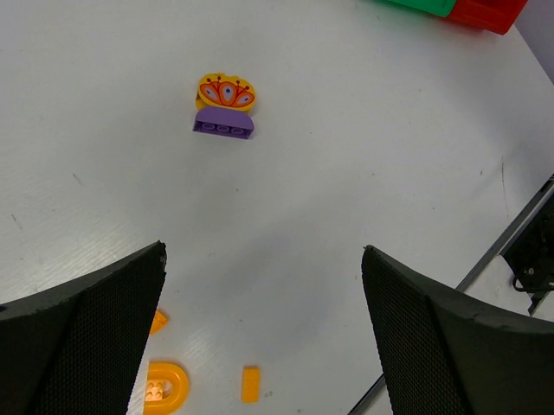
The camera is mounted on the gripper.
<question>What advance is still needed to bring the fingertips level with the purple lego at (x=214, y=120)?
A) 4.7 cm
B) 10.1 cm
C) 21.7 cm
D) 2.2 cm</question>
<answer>C</answer>
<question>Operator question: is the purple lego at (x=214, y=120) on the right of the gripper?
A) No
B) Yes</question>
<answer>A</answer>
